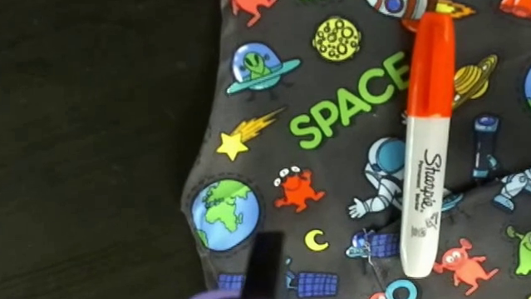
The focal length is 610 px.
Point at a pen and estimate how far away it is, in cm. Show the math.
Pixel: (431, 72)
Edges: (418, 277), (436, 12)
Size in pixels = sqrt((436 - 418)^2 + (277 - 12)^2) = 266 px
Physical size ≈ 13.7 cm
Depth = focal length * physical size / size in pixels = 610 * 13.7 / 266 = 31.4 cm
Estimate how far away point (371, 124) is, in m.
0.322
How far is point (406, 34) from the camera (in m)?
0.310
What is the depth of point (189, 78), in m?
0.320
